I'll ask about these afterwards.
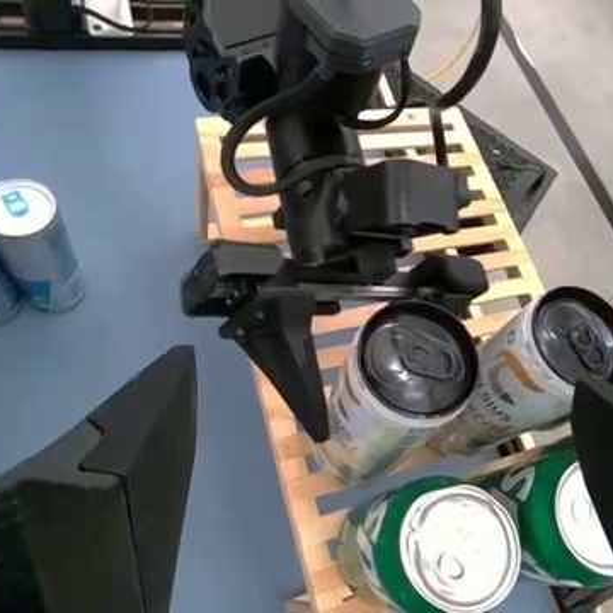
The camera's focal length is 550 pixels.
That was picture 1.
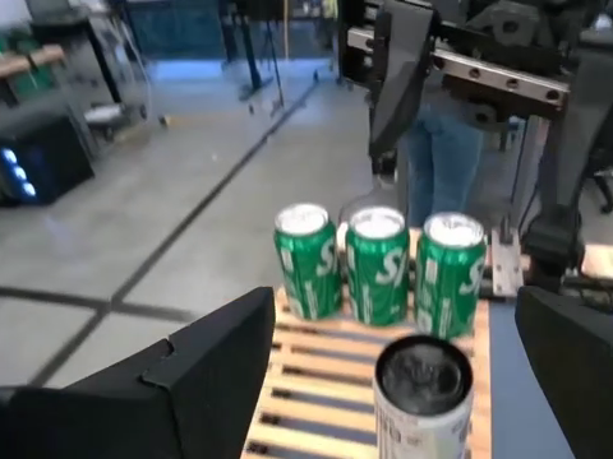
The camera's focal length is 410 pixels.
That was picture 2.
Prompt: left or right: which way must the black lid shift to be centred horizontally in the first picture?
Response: left

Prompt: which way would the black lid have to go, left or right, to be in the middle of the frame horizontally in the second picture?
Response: left

